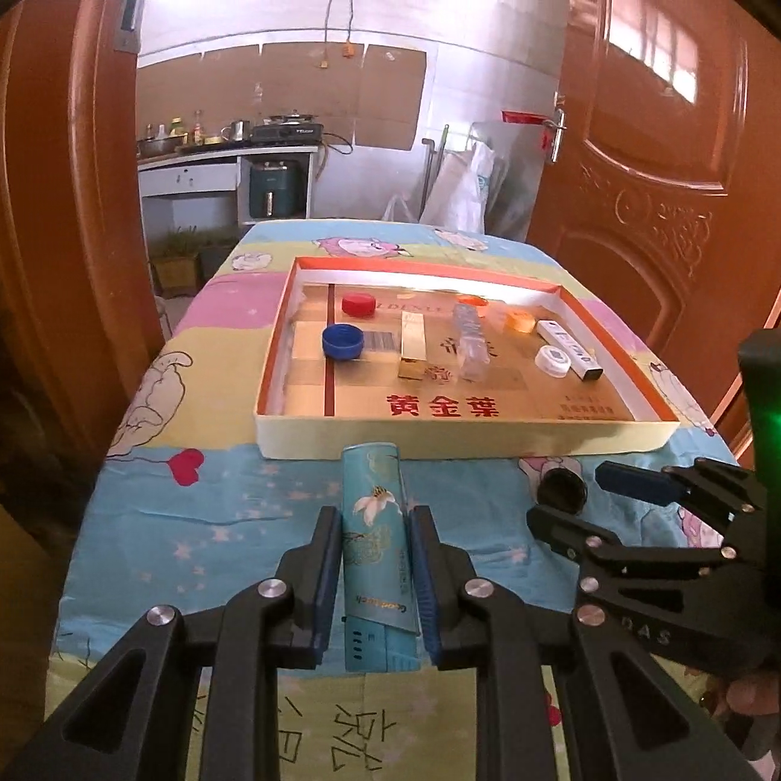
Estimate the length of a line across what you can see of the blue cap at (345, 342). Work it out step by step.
Real size ≈ 3.0 cm
Endpoints: (322, 342), (363, 342)
Size in the image = 363 − 322 = 41 px
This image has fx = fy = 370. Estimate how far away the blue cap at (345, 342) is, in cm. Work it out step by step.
Distance = focal length × real size ÷ size in the image = 370 × 3.0 ÷ 41 = 27.1 cm
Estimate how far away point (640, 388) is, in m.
0.258
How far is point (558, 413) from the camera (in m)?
0.251
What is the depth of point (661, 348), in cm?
58.1
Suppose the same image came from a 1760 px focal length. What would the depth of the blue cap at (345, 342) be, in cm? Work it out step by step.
Distance = focal length × real size ÷ size in the image = 1760 × 3.0 ÷ 41 = 128.8 cm
